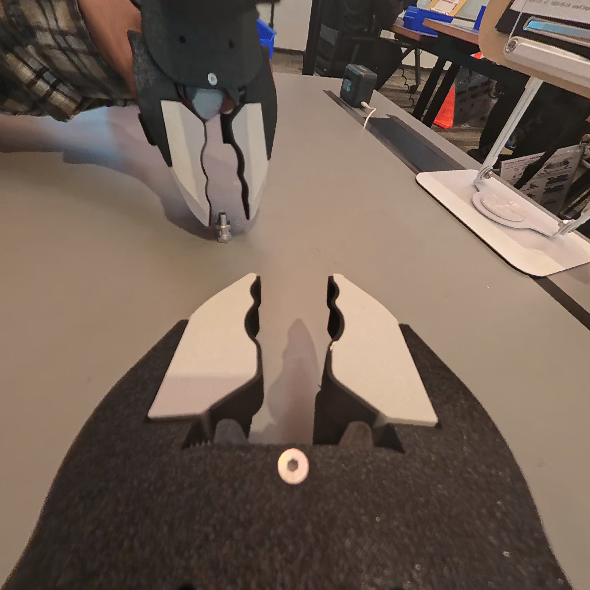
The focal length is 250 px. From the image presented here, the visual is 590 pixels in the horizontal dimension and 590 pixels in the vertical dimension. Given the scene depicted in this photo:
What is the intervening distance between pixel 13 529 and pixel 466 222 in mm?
467

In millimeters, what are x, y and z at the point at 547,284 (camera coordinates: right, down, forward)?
(290, -13, 284)

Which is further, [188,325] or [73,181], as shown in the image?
[73,181]

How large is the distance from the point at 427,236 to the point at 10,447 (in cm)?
39.2

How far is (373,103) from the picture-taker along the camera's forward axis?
0.60 m

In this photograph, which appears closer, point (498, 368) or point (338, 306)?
point (338, 306)

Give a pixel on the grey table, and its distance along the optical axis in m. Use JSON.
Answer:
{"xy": [351, 223], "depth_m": 0.299}

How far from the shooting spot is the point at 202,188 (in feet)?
0.67

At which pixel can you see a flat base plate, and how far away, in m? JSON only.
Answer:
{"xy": [496, 226], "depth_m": 0.336}

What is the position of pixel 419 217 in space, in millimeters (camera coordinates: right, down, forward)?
(166, -103, 329)

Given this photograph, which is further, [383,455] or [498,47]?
[498,47]

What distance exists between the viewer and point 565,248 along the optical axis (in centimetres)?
32.9

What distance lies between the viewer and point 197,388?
0.07 meters

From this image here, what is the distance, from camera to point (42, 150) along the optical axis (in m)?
0.29

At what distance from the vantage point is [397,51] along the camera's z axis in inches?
81.47

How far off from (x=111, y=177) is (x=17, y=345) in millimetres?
209

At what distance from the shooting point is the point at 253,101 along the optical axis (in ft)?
0.62

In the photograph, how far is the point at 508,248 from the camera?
30.9 centimetres

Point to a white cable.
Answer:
(367,117)

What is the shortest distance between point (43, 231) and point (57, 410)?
0.561 feet
